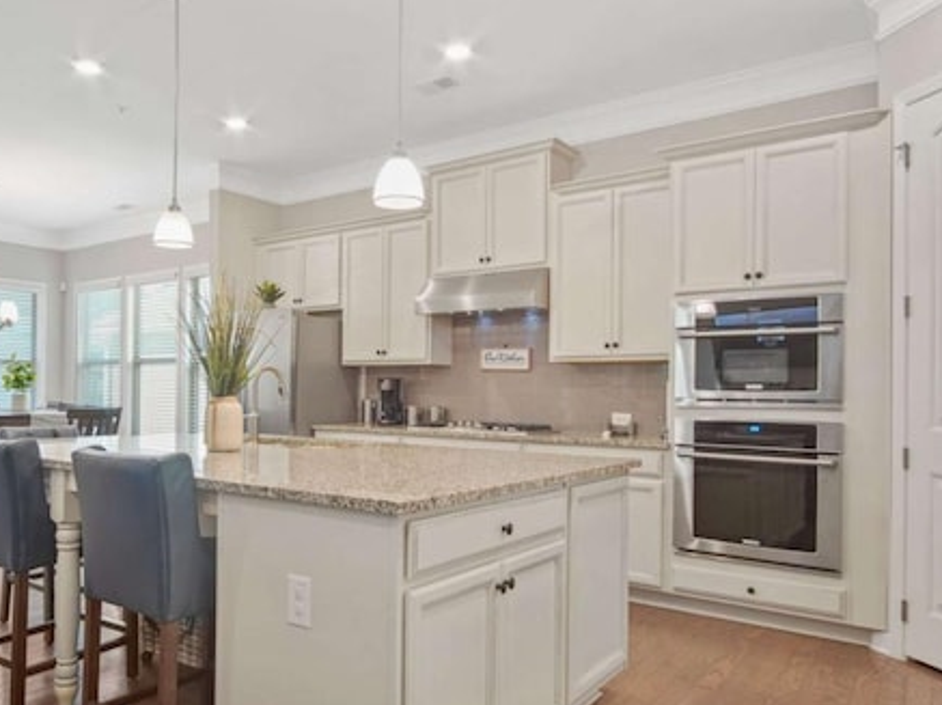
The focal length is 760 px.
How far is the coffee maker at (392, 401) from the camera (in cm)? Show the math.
Edges: (389, 377), (392, 426)
Real size ≈ 36.4 cm
Size in the image = √((392 - 389)² + (426 - 377)²) = 49 px
Depth = focal length · real size / size in the image = 760 · 36.4 / 49 = 564.6 cm
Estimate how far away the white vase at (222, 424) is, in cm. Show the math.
Edges: (225, 395), (225, 452)
Real size ≈ 21.9 cm
Size in the image = 452 - 395 = 57 px
Depth = focal length · real size / size in the image = 760 · 21.9 / 57 = 292.0 cm
